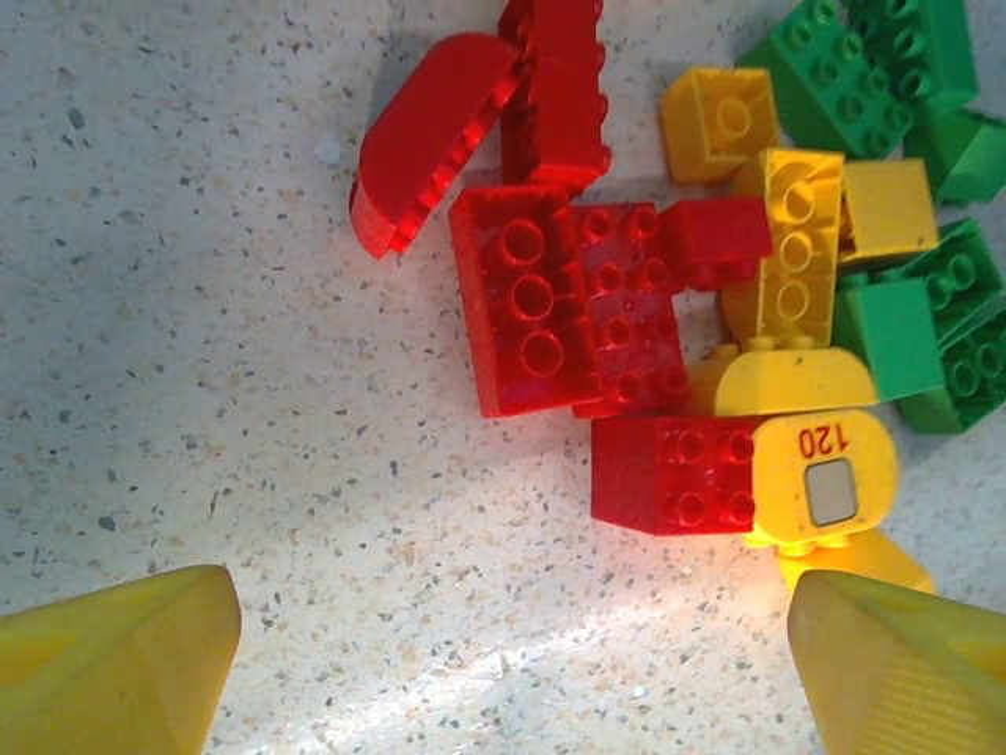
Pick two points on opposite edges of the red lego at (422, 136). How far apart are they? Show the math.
Physical size: about 2.4 cm
Opposite edges: (385, 110), (463, 165)
Size in pixels = sqrt((463 - 385)^2 + (165 - 110)^2) = 95 px
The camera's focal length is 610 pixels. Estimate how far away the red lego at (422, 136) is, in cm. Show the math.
Depth = focal length * physical size / size in pixels = 610 * 2.4 / 95 = 15.4 cm
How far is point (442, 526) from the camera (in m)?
0.180
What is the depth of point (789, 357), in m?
0.187
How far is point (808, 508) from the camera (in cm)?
18.4
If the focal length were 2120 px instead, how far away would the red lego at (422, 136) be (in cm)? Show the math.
Depth = focal length * physical size / size in pixels = 2120 * 2.4 / 95 = 53.6 cm
